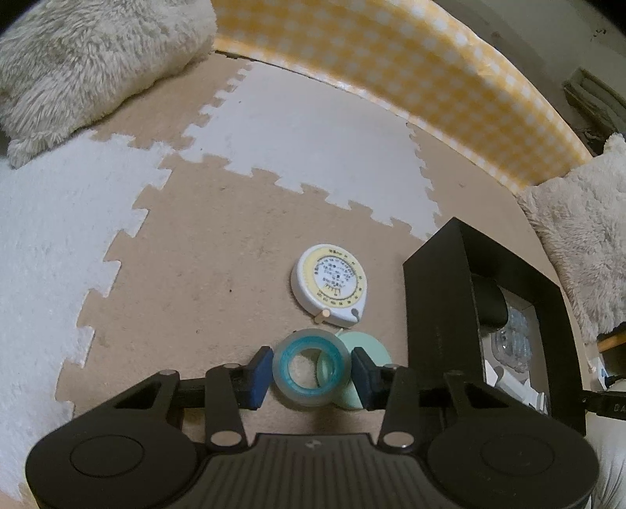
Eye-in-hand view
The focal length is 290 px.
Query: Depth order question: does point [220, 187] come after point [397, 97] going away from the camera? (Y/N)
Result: N.
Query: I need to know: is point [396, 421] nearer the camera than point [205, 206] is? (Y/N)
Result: Y.
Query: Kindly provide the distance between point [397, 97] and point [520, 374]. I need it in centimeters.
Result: 45.7 cm.
